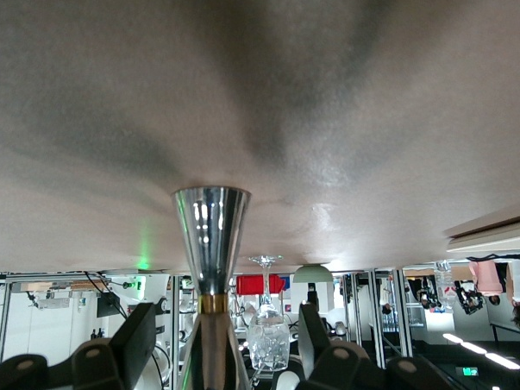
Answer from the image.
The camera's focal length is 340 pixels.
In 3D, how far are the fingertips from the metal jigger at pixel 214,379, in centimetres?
2.9cm
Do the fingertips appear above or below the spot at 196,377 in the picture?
above
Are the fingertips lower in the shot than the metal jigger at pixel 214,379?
no
